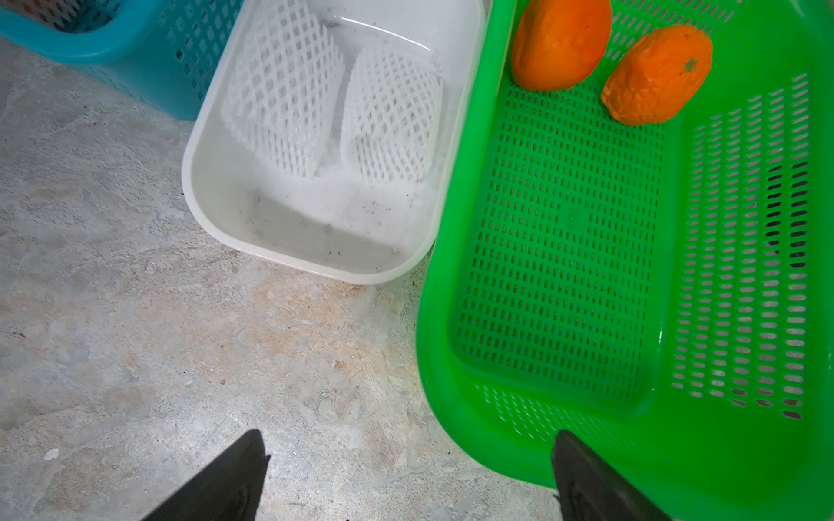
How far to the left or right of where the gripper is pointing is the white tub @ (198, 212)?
126 mm to the left.
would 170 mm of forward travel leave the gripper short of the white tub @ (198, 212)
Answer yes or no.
No.
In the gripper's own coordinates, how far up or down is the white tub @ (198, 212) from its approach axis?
41 mm up.
